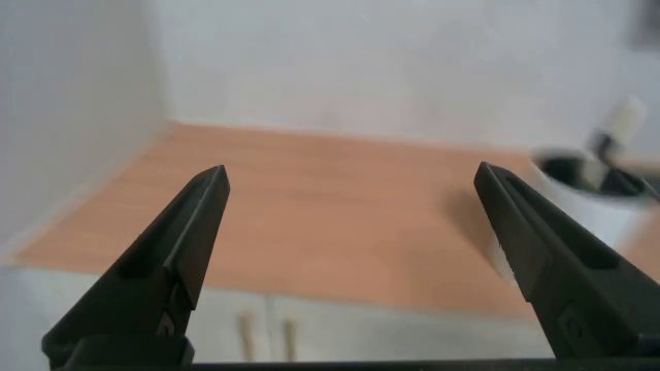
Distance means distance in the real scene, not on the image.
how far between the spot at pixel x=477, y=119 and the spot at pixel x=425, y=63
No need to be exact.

About 229 mm

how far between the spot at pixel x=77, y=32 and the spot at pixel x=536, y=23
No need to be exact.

About 1027 mm

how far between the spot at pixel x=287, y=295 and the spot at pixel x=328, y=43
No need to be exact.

About 665 mm

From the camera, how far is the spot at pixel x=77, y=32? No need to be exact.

About 664 mm

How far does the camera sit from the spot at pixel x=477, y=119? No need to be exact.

About 960 mm

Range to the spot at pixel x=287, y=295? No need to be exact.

About 518 mm

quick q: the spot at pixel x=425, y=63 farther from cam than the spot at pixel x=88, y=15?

Yep

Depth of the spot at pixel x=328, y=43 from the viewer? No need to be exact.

About 885 mm

